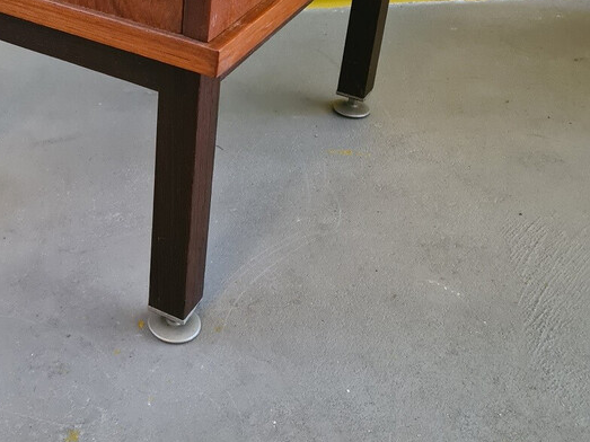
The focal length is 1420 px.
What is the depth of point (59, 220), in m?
1.377
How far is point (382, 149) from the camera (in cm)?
152.2
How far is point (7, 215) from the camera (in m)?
1.382
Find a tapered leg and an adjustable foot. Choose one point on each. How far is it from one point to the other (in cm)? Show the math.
Tapered leg: at (183, 191), depth ≈ 114.3 cm
Adjustable foot: at (174, 327), depth ≈ 122.6 cm
Offset in the image plane ≈ 12.6 cm
Depth offset = 122.6 − 114.3 = 8.3 cm
Distance = √(offset in the image plane² + depth offset²) = √(12.6² + 8.3²) = 15.1 cm
